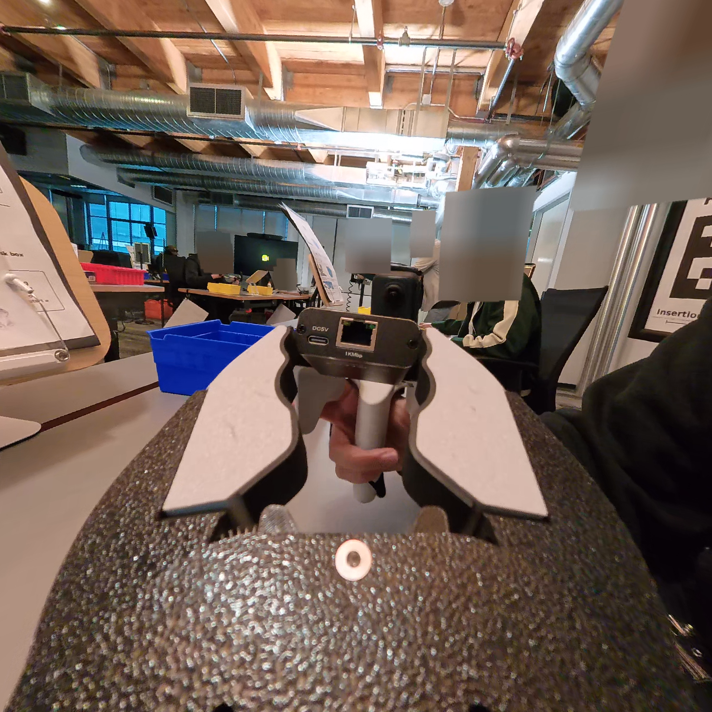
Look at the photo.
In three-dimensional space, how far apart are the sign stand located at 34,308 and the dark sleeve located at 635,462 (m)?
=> approximately 0.624 m
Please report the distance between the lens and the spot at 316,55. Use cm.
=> approximately 337.3 cm
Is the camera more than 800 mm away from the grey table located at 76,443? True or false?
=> false
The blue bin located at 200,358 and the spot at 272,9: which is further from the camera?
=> the spot at 272,9
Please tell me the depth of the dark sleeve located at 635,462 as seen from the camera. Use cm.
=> approximately 28.9 cm
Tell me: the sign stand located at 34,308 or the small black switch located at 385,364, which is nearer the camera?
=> the small black switch
